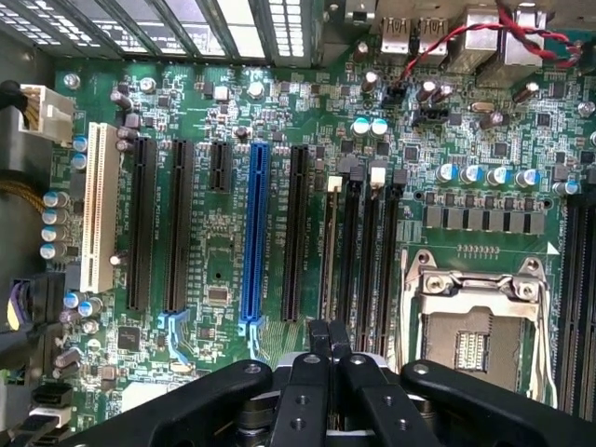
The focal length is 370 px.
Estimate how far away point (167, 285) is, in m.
0.19
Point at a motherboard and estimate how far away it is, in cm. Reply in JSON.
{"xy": [274, 199], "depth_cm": 19.3}
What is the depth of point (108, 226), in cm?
18.8
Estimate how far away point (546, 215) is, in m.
0.19
